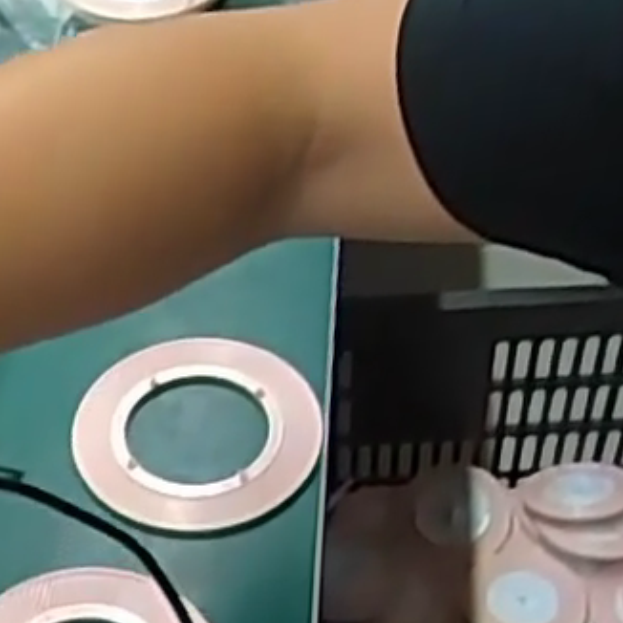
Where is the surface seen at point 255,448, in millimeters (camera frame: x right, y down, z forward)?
(-23, 57, 517)

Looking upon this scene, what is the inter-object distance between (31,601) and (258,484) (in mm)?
102

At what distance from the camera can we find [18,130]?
317 mm

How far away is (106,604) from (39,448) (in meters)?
0.08

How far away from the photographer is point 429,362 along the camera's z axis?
1082 millimetres

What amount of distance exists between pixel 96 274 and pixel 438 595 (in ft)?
2.65

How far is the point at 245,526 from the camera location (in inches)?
19.27

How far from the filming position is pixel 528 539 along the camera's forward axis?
1130 mm

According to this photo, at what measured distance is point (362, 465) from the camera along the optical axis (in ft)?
3.91

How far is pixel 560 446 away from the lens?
117.0 cm

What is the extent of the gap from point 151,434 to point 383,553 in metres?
0.63

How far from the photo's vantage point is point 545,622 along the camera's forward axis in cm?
104.3

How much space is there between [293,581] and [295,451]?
57 millimetres

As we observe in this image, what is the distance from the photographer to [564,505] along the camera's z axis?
1133mm

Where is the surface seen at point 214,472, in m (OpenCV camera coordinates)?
(-0.039, 0.065, 0.502)

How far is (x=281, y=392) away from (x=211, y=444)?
3.9 cm

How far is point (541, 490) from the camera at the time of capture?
1.16m

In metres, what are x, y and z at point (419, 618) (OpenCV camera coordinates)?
(0.093, 0.264, 1.073)
